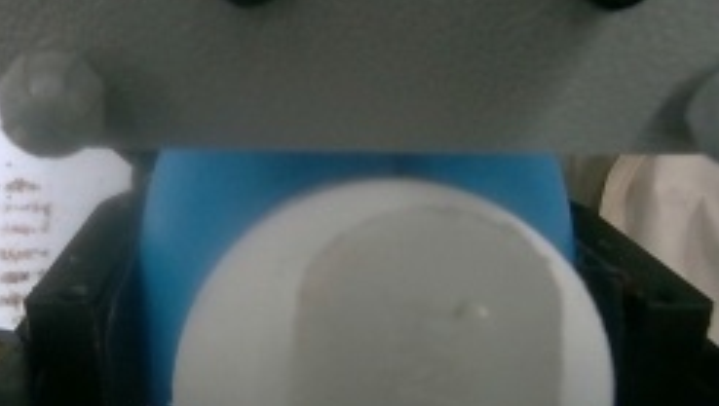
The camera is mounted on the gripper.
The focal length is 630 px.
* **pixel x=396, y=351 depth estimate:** 57mm
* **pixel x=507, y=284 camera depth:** 59mm
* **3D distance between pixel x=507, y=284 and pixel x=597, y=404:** 21mm
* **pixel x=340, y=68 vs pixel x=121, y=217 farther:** pixel x=121, y=217
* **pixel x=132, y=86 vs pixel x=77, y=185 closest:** pixel x=132, y=86
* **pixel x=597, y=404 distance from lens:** 70mm
